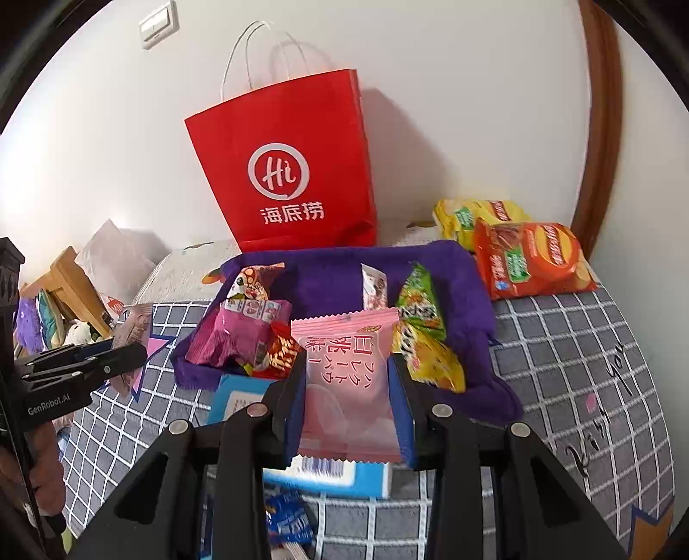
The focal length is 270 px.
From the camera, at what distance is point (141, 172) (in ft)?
1.324

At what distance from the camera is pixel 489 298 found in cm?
26.4

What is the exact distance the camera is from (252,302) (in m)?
0.285

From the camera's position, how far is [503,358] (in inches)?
9.77

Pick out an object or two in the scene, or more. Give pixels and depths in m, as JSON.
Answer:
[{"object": "red paper bag", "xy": [289, 172], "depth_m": 0.308}, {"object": "pink peach wafer packet", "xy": [349, 379], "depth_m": 0.110}]

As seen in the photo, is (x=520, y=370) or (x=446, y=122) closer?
(x=520, y=370)

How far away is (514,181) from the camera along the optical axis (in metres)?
0.401

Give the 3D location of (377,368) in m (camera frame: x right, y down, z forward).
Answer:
(0.012, 0.033, 0.113)

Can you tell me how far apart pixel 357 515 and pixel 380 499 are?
0.97 inches

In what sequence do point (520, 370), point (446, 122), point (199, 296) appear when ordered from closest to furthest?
1. point (520, 370)
2. point (446, 122)
3. point (199, 296)

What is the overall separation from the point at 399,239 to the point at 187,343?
0.353 metres

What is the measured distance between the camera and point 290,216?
0.361 meters

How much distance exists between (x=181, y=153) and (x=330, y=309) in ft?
1.399

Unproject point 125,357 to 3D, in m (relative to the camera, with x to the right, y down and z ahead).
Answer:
(-0.160, 0.046, 0.134)

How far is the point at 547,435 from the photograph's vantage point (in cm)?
17.4

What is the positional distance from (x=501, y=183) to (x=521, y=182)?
0.048m

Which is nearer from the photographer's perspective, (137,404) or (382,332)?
(382,332)

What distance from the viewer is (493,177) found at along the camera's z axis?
40.3cm
